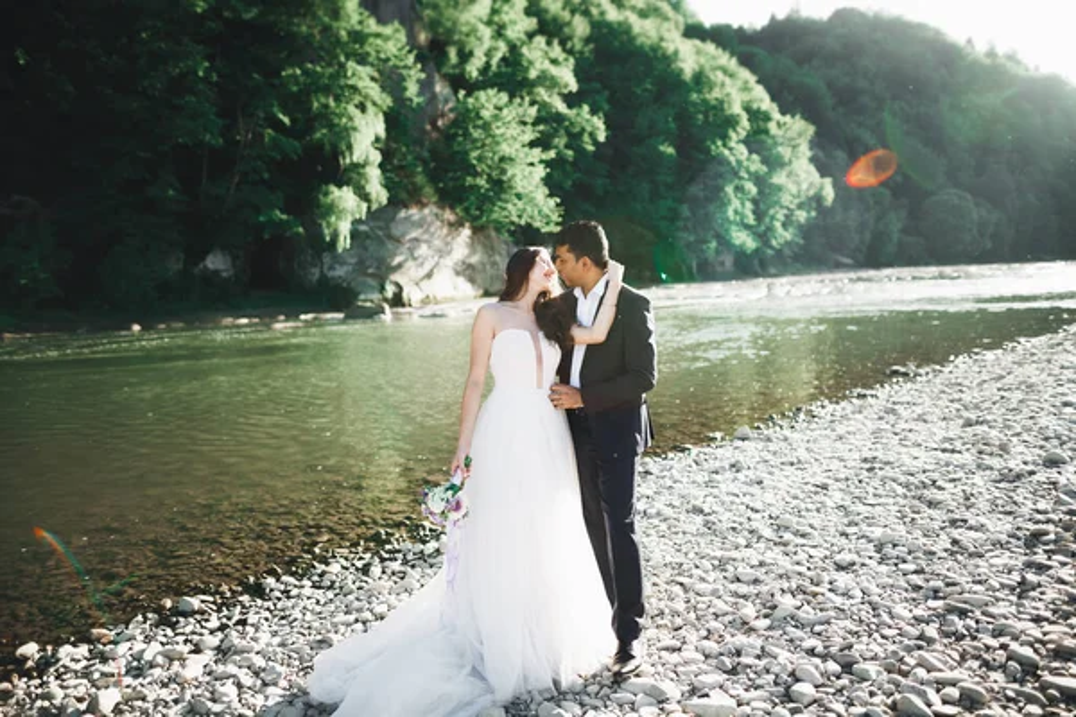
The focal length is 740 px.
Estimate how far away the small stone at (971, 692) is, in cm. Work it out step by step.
Endpoints: (957, 687), (989, 700)
Real size ≈ 16.6 cm
Apparent size = √((989 - 957)² + (700 - 687)²) = 35 px
Distance = focal length × real size / apparent size = 740 × 16.6 / 35 = 351.0 cm
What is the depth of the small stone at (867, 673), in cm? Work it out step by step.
Endpoints: (852, 672), (886, 672)
Real size ≈ 18.0 cm
Apparent size = 886 - 852 = 34 px
Distance = focal length × real size / apparent size = 740 × 18.0 / 34 = 391.8 cm
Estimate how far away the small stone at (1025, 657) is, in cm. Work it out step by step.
Endpoints: (1008, 647), (1040, 665)
Real size ≈ 18.7 cm
Apparent size = √((1040 - 1008)² + (665 - 647)²) = 37 px
Distance = focal length × real size / apparent size = 740 × 18.7 / 37 = 374.0 cm
